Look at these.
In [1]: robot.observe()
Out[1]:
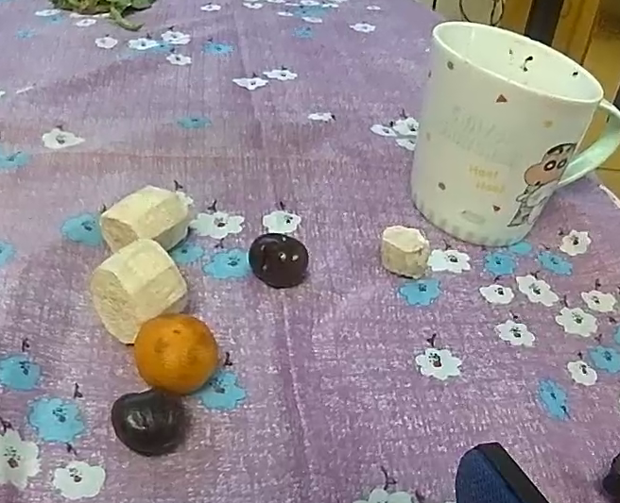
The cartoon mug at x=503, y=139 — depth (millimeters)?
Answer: 278
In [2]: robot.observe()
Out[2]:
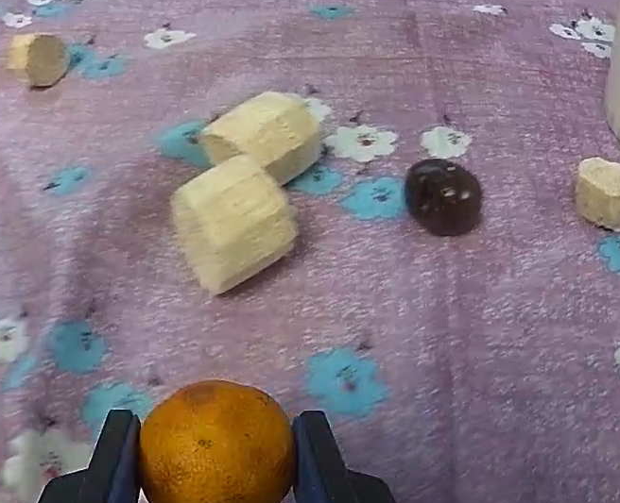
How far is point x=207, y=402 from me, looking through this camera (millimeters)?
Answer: 106
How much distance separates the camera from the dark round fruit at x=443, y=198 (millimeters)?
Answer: 188
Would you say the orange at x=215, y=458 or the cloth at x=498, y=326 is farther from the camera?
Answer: cloth
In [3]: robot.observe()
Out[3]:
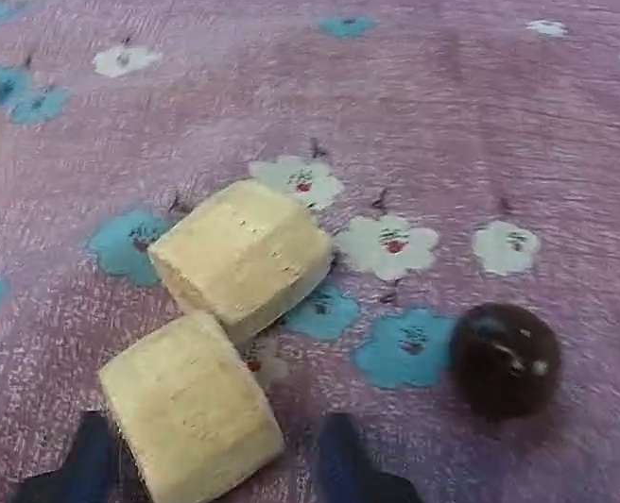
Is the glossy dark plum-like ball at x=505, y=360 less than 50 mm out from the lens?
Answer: no
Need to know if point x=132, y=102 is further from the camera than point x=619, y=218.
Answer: yes
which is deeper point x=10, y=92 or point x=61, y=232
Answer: point x=10, y=92
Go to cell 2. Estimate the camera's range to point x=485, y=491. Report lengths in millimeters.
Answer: 142
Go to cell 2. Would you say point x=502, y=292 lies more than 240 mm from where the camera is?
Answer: no
